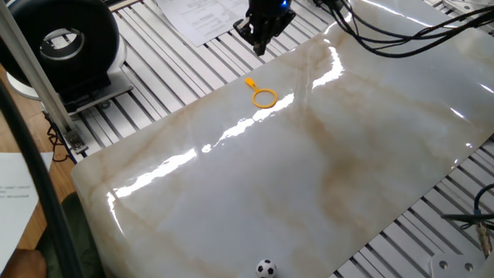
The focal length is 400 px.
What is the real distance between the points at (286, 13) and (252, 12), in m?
0.085
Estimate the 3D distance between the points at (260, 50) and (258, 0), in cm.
13.8
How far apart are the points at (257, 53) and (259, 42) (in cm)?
4.1
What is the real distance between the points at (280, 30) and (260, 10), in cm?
10.0
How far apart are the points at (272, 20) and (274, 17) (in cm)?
1.1
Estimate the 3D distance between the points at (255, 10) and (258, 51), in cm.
12.2
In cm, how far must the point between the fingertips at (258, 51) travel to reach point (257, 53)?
0.9
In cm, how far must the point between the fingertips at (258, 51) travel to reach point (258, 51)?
1.4
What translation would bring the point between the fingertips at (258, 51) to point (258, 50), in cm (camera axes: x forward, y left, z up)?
-1.5, -0.1, -0.1
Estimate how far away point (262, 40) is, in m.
0.765
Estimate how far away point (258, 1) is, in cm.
66.7
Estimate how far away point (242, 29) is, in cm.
70.7
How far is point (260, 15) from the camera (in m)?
0.702
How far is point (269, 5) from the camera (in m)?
0.666
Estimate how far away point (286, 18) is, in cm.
75.8
